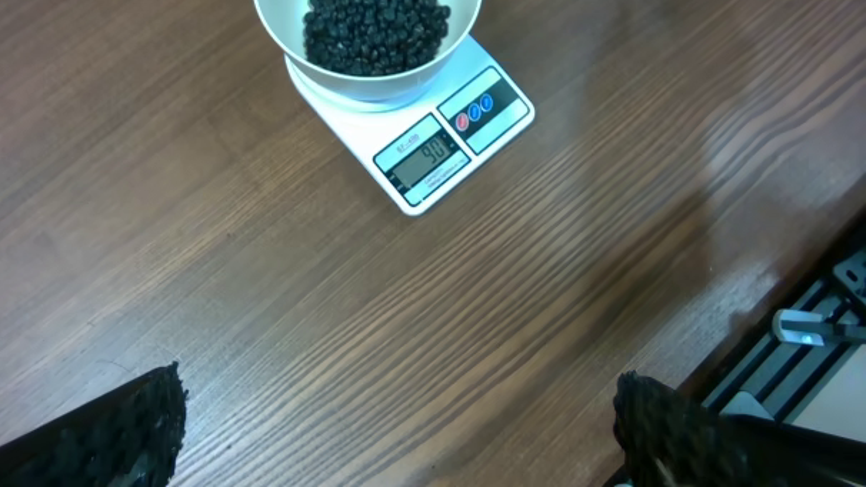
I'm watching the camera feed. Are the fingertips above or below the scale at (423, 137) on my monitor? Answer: below
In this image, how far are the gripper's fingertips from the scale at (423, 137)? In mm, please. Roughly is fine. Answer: 321
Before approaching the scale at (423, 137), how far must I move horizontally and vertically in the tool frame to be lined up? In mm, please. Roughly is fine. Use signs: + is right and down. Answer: 11, 30
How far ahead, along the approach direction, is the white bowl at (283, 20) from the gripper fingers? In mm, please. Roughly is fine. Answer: 329
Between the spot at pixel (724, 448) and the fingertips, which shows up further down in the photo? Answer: the spot at pixel (724, 448)
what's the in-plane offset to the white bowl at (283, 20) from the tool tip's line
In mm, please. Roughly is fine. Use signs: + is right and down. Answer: -101, -61
